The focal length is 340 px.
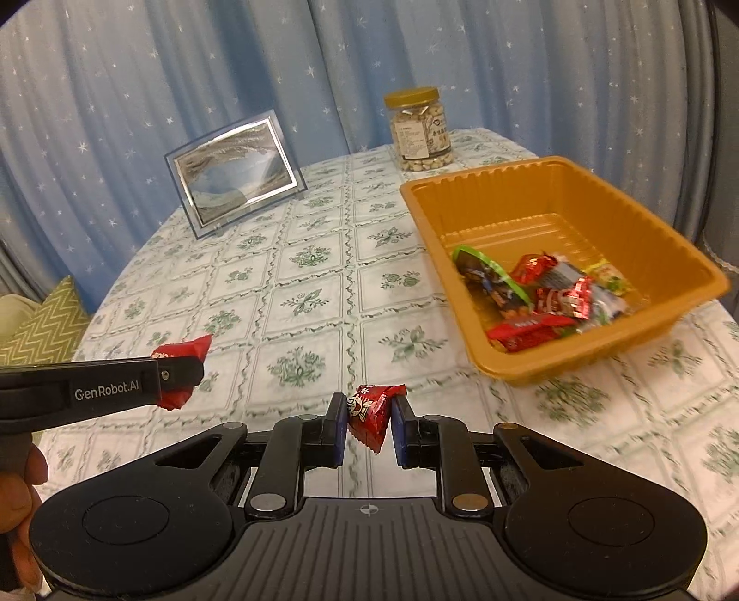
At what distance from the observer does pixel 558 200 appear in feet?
1.160

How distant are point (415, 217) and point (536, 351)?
17.8 centimetres

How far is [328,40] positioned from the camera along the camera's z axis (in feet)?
1.889

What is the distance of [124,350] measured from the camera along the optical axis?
1.261ft

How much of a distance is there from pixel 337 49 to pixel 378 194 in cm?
42.5

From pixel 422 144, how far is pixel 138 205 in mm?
820

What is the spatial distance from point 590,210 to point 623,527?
360 millimetres

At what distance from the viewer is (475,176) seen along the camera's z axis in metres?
0.351

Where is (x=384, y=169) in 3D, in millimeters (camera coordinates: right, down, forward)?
(30, -278, 597)

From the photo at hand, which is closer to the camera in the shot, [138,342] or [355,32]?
[138,342]

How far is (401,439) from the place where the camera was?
99 millimetres

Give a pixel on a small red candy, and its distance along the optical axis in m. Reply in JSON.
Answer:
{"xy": [372, 409], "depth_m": 0.133}

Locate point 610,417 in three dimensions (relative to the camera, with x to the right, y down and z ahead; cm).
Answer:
(15.9, 6.4, 18.1)

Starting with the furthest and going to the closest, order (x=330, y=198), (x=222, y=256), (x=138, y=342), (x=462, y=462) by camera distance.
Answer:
(x=330, y=198)
(x=222, y=256)
(x=138, y=342)
(x=462, y=462)

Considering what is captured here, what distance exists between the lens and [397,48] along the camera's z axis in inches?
24.98

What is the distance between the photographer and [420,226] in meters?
0.284

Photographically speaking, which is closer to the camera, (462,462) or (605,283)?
(462,462)

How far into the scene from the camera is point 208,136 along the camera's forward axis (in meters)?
0.504
